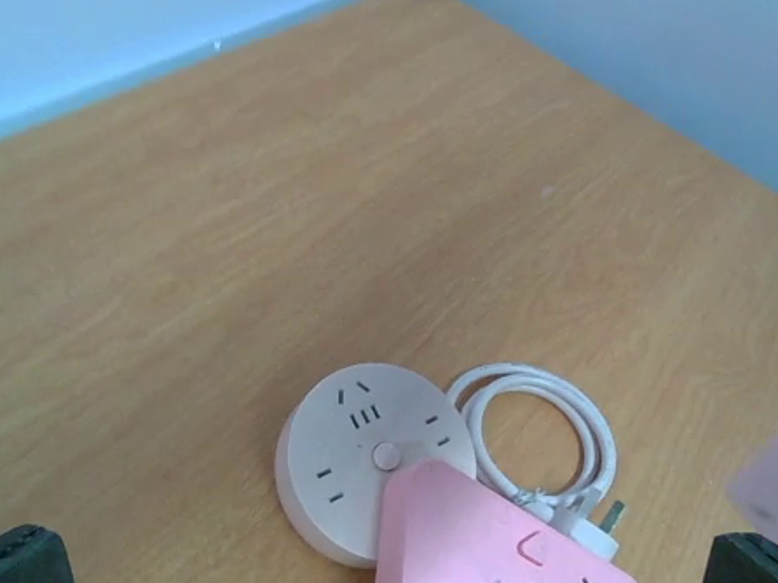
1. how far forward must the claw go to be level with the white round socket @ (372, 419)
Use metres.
0.219 m.
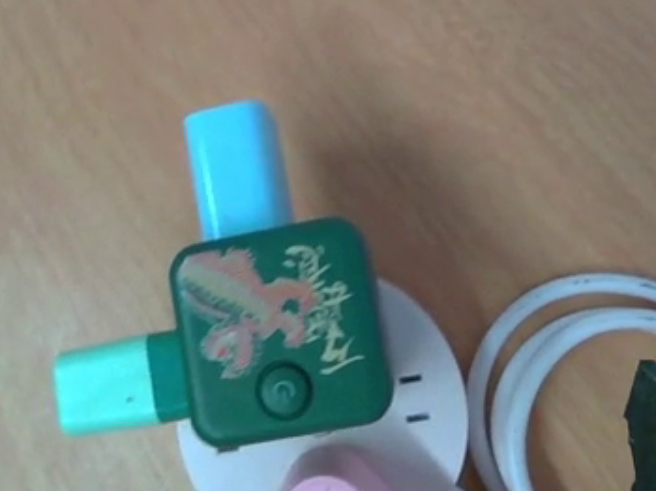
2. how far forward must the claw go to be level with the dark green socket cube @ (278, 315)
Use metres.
0.089 m.
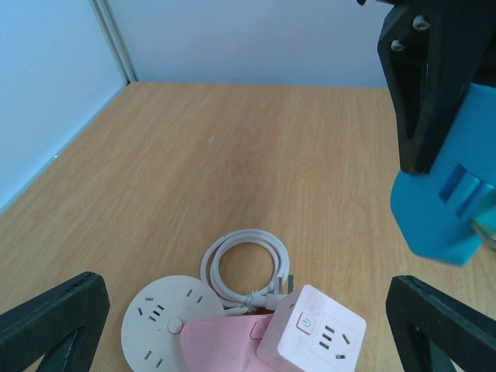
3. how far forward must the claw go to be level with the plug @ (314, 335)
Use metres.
0.084 m.
